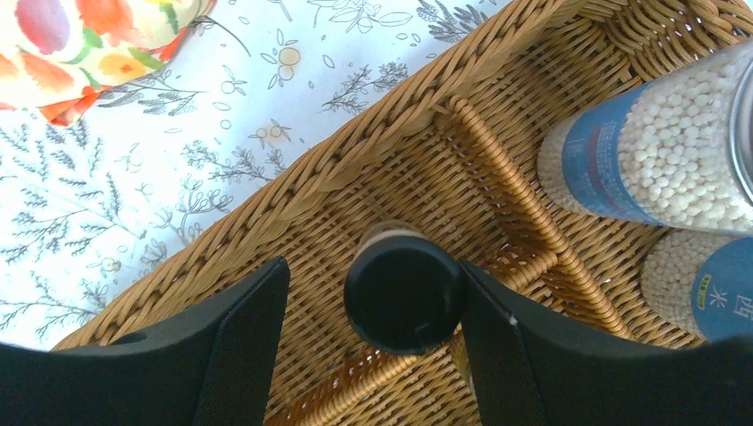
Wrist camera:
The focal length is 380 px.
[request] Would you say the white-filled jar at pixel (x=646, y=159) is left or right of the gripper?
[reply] Right
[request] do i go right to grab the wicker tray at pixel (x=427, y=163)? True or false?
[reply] True
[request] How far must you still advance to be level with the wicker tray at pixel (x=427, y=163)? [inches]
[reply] Approx. 3.5in
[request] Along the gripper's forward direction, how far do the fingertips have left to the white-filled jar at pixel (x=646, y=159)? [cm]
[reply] Approx. 1.3cm
